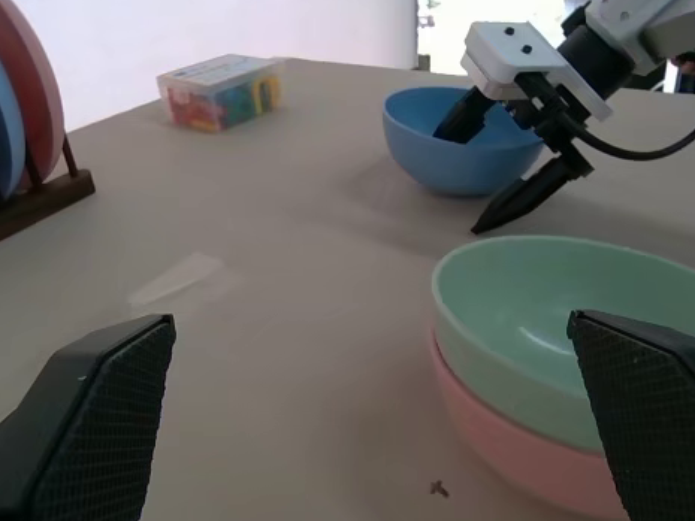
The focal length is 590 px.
Okay, the pink bowl at pixel (517, 444) versus the point at (464, 173): which one's closer to the camera? The pink bowl at pixel (517, 444)
Okay, the point at (218, 115) versus the point at (178, 257): which one's closer to the camera? The point at (178, 257)
Okay, the point at (287, 475) versus the point at (265, 221): which one's closer to the camera? The point at (287, 475)
Okay, the point at (568, 129) versus the point at (476, 139): which one's closer to the camera? The point at (568, 129)
Distance from the pink bowl at pixel (517, 444) to the point at (287, 475)? 10.4 cm
